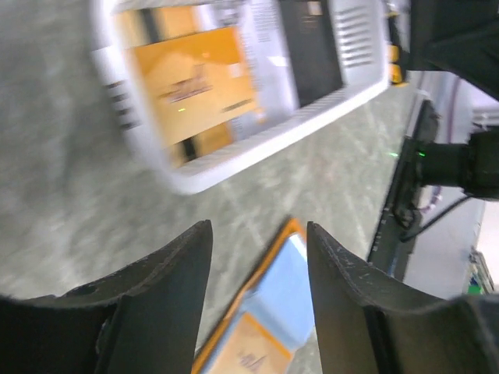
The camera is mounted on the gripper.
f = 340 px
If the white basket at 356,15 were pushed directly toward the centre of the photo, which way would it move in the image, left or right? left
If the left side of the image is trimmed away right up to the gripper, is the orange-gold card at 193,66 removed? yes
